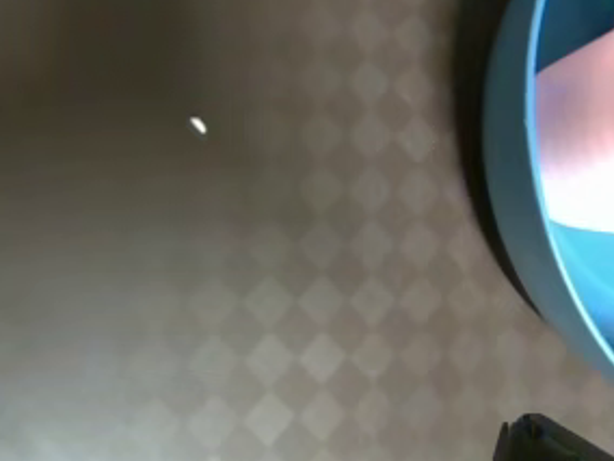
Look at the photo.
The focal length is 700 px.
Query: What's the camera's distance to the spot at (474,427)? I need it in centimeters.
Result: 24.3 centimeters
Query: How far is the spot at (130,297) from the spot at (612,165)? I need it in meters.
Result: 0.139 meters
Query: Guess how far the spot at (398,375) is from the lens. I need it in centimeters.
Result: 23.3 centimeters
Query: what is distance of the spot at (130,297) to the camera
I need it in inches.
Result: 7.8 inches
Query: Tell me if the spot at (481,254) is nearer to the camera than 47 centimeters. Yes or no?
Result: yes
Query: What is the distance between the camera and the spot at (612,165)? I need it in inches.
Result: 7.9 inches
